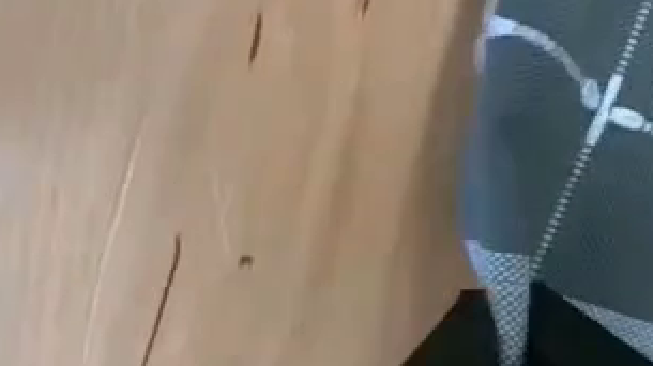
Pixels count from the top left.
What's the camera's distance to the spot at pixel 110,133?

About 113 mm.

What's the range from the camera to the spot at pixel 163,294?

112 mm from the camera.

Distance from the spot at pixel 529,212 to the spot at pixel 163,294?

Somewhere around 58 mm.

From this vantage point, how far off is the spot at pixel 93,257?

Somewhere near 113 mm.

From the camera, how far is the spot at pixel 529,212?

Maybe 102 mm.

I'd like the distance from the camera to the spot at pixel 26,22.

115 mm or so.

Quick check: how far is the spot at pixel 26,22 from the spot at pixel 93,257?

About 37 mm.

